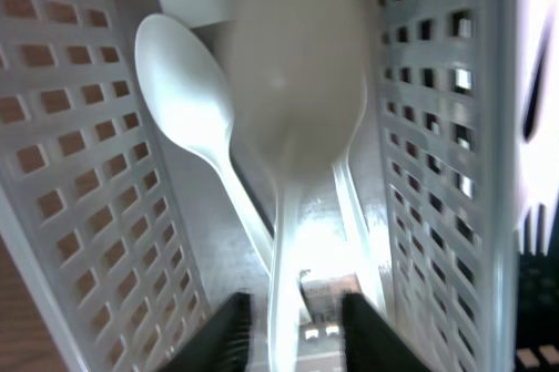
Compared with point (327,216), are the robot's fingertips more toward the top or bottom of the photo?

bottom

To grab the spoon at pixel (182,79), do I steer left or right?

left

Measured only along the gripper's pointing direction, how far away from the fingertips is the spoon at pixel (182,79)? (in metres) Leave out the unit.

0.093

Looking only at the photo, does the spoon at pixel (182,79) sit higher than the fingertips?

yes

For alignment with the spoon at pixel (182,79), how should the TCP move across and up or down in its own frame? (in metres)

left by 0.048 and up by 0.044

